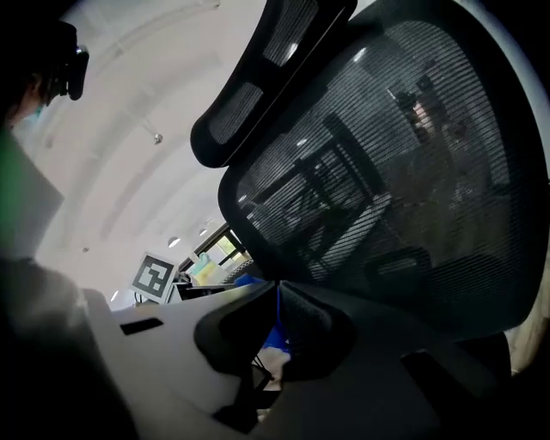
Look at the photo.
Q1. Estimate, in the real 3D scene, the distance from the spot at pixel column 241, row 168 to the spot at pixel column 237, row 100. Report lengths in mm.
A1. 120 mm.

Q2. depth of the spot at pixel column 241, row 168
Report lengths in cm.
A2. 22.8 cm.

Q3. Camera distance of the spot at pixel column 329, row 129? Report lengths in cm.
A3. 13.3 cm.

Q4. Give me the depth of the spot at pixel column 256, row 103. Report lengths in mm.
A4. 157 mm.

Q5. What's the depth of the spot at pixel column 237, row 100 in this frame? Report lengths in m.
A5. 0.170 m.

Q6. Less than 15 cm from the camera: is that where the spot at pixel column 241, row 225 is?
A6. Nope.

